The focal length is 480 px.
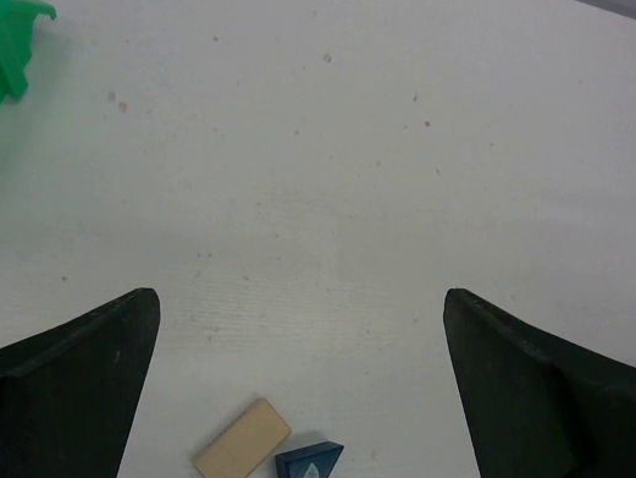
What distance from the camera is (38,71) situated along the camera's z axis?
33.9cm

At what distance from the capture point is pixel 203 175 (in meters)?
0.357

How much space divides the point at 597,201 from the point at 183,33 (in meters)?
0.429

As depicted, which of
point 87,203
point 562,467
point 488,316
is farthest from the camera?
point 87,203

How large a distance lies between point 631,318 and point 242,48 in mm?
444

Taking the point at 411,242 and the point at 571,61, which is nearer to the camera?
the point at 411,242

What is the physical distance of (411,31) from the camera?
1.527ft

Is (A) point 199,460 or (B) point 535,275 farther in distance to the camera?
(B) point 535,275

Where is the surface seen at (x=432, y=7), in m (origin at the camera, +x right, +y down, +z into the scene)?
(0.117, -0.236, 0.484)

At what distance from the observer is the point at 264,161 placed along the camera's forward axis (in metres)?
0.376

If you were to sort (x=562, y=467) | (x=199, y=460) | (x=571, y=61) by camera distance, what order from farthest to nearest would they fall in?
1. (x=571, y=61)
2. (x=199, y=460)
3. (x=562, y=467)

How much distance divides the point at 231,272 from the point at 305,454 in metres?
0.133

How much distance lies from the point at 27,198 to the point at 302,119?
0.691ft

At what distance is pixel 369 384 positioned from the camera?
35.4cm

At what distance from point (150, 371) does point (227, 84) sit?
0.226 metres

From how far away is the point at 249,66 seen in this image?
0.395 m

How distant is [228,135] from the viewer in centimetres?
37.3

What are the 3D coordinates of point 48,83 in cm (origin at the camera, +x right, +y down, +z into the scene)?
(-19.2, -11.0, 33.8)

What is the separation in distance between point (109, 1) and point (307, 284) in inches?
10.55

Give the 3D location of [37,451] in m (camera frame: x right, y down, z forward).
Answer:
(-0.052, 0.039, 0.087)

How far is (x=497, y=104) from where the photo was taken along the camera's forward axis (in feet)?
1.563

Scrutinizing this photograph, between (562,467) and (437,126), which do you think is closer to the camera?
(562,467)

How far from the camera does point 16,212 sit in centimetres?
30.9
